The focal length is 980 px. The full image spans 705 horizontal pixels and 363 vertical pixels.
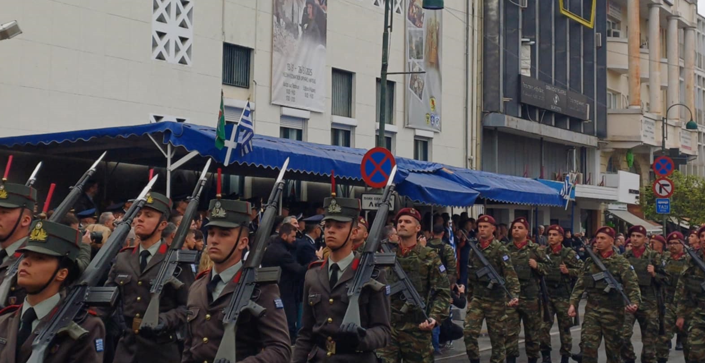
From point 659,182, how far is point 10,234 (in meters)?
20.6

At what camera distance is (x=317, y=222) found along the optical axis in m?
14.6

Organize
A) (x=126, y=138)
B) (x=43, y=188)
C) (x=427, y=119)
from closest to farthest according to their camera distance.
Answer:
1. (x=126, y=138)
2. (x=43, y=188)
3. (x=427, y=119)

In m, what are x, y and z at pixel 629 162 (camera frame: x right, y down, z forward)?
(13.29, -0.91, 47.76)

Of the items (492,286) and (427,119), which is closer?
(492,286)

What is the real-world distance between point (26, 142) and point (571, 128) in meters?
30.5

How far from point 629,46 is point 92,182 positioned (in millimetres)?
35488

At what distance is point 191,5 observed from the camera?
21522 mm

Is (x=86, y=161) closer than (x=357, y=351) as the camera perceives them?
No

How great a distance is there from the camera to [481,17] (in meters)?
34.3

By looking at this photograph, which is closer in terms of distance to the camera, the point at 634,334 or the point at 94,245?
the point at 94,245

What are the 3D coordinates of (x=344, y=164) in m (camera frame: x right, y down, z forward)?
(-0.15, -0.32, 18.96)

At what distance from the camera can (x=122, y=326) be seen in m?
7.84

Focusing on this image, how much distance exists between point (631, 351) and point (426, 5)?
30.7 feet

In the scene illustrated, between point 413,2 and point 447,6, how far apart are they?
8.05 ft

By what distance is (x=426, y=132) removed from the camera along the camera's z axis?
30.7 m

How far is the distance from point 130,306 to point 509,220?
103ft

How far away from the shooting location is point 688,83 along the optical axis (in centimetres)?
5641

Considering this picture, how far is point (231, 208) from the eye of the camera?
6.01 m

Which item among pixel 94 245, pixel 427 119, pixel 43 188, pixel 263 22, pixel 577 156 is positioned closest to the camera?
pixel 94 245

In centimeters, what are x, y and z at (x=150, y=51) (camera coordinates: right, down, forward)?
(-422, -272, 2047)

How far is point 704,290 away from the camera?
11.6m

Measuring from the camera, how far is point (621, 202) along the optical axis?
1759 inches
